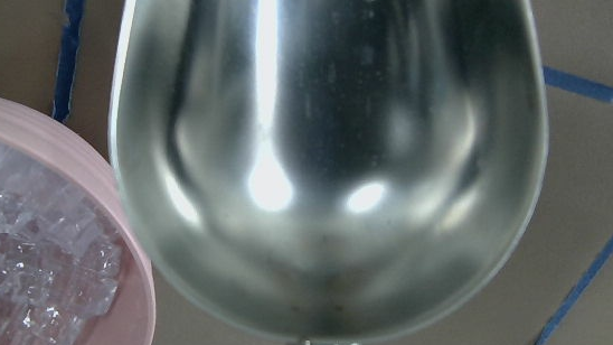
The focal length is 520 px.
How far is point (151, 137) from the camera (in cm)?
12.7
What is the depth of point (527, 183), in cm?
14.5
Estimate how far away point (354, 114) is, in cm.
13.0
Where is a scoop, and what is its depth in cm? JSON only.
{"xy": [329, 131], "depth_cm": 12.8}
